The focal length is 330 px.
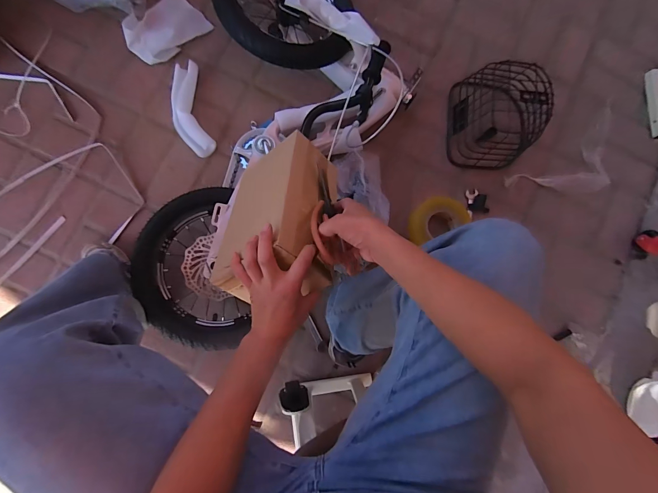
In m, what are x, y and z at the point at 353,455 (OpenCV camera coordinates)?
(0.030, 0.255, 0.400)

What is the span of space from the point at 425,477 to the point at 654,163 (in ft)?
3.443

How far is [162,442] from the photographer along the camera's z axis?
0.352 m

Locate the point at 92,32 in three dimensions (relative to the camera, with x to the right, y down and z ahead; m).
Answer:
(-0.588, -0.532, 0.813)

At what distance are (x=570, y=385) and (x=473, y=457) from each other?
0.179 meters

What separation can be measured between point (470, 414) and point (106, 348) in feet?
1.388

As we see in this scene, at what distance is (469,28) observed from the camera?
0.914 m

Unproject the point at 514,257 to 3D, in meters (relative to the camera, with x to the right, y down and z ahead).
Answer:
(0.215, 0.013, 0.381)

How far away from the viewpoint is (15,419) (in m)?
0.290

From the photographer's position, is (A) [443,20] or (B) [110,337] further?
(A) [443,20]

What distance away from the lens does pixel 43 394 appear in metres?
0.303

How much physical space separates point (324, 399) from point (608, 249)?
2.735ft

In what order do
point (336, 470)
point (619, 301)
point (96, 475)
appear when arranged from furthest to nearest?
1. point (619, 301)
2. point (336, 470)
3. point (96, 475)

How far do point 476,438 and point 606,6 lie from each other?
3.887 feet

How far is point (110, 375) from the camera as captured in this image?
353 millimetres

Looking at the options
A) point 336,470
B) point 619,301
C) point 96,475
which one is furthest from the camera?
point 619,301

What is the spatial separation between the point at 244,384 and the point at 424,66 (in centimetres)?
83.3

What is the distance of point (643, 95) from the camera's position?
894 mm

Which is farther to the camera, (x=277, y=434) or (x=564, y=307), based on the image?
(x=564, y=307)

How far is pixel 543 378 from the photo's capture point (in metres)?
0.279

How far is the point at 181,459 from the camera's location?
1.074ft

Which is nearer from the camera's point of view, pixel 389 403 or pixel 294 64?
pixel 389 403

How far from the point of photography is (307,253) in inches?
16.92
